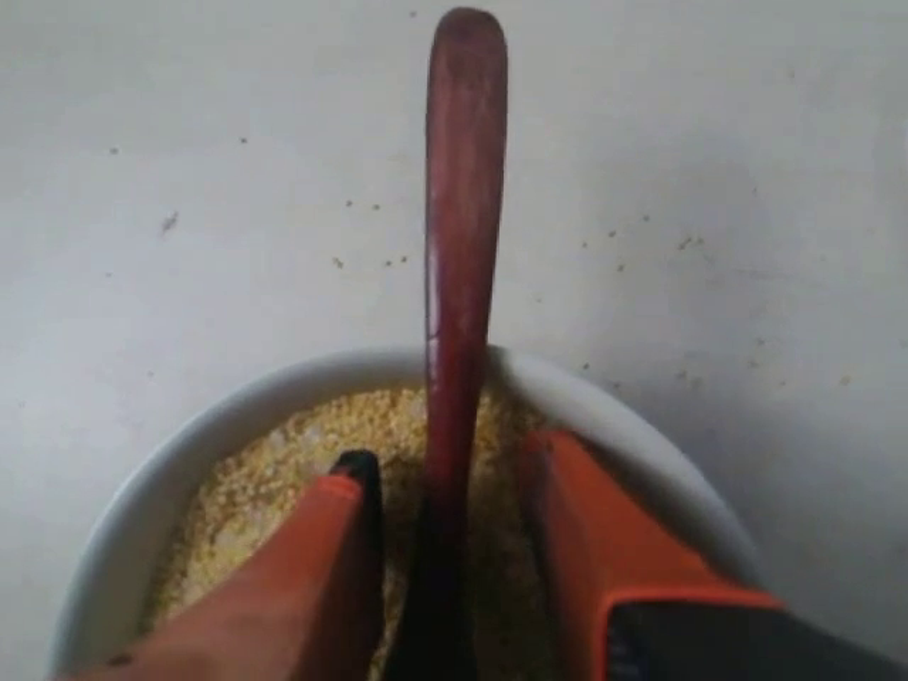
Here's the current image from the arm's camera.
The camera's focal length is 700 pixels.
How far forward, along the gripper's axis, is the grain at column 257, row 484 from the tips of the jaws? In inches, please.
0.4 inches
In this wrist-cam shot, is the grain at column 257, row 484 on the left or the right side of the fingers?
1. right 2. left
2. left
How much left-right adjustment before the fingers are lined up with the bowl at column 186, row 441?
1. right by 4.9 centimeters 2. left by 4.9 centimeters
2. left by 4.9 centimeters
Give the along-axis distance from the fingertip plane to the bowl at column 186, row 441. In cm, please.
1.0 centimeters
